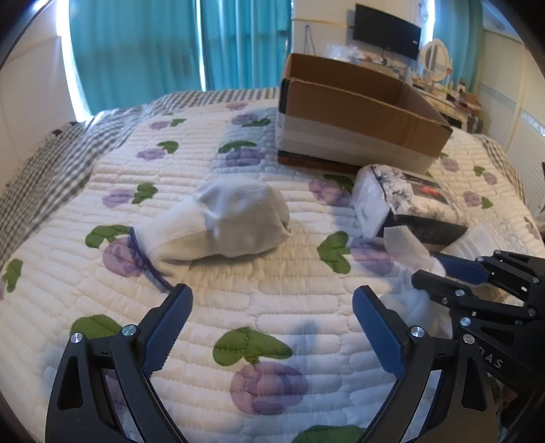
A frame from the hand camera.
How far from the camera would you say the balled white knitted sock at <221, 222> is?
The balled white knitted sock at <221, 222> sits about 136 mm away.
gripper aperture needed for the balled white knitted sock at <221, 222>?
Around 56 mm across.
